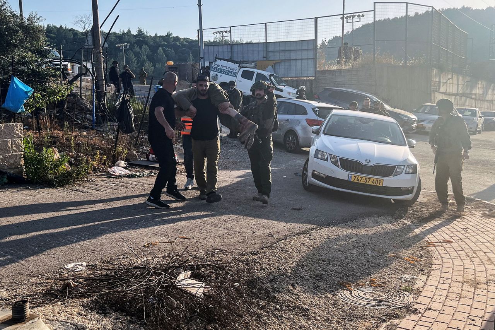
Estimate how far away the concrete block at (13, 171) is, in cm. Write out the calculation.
Endpoints: (0, 170), (23, 168)
True span ≈ 38.7 cm
Span in pixels = sqrt((23 - 0)^2 + (170 - 168)^2) = 23 px
Focal length ≈ 480 px
Distance = focal length * true span / span in pixels = 480 * 38.7 / 23 = 807.7 cm
